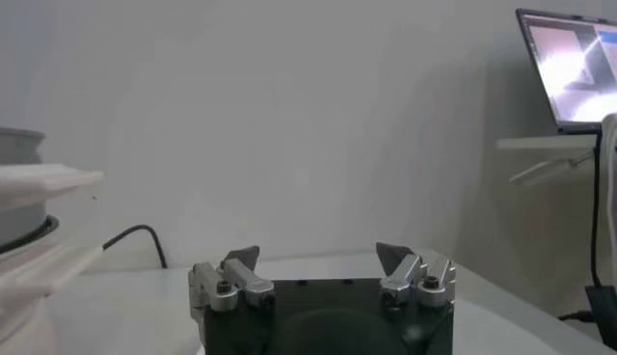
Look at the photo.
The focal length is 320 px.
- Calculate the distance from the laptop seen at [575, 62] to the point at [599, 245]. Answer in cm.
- 40.4 centimeters
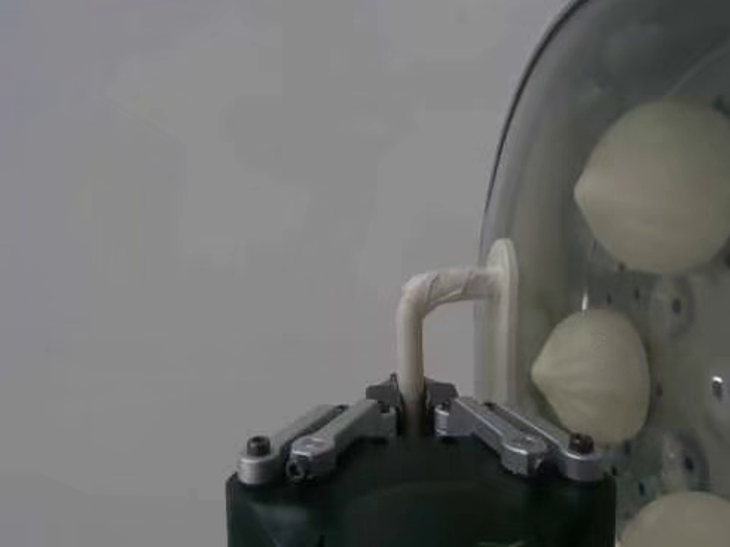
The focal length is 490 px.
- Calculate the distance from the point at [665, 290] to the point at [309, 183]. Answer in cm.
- 40.0 centimeters
